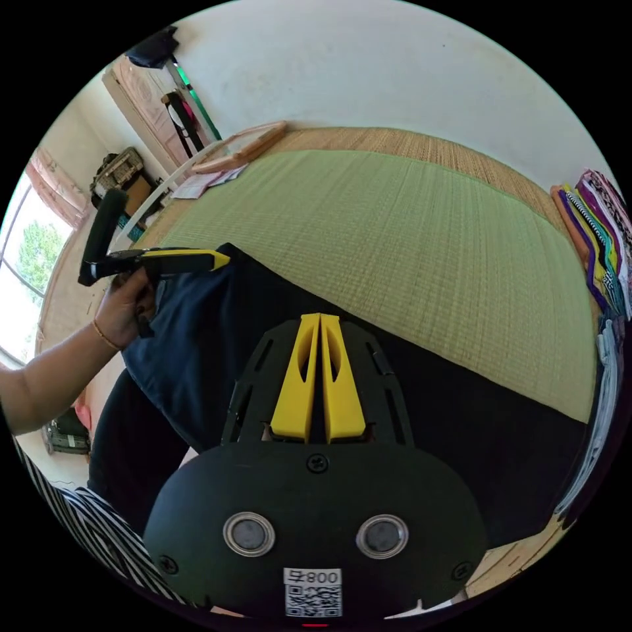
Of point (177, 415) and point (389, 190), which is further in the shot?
point (389, 190)

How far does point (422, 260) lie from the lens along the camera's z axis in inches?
11.11

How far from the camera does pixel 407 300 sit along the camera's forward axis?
0.871 feet

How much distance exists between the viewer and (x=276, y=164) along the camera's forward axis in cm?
52.0

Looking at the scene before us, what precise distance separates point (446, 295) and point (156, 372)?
0.565m

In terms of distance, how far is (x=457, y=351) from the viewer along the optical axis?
0.730 feet

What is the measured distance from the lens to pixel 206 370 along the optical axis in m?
0.270

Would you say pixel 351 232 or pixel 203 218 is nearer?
pixel 351 232

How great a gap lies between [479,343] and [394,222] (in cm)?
27.1

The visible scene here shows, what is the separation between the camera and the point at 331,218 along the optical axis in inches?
14.12

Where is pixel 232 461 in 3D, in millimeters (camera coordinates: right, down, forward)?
(-27, 43, 44)

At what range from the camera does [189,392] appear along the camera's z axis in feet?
0.859

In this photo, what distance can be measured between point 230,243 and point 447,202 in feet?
1.702

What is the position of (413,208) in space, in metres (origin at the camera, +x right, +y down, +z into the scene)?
(0.205, -0.247, 0.326)

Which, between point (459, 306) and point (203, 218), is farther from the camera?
point (203, 218)

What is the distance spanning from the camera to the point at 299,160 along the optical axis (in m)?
0.494

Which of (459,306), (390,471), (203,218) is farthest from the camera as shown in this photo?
(203,218)

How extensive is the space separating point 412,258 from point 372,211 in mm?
143

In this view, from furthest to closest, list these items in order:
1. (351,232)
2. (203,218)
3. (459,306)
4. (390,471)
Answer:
(203,218) → (351,232) → (459,306) → (390,471)

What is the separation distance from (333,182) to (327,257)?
26.4 centimetres

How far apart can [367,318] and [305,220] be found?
263mm

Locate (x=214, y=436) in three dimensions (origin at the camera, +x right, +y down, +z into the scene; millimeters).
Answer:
(-161, 175, 228)

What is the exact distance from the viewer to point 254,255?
1.213ft
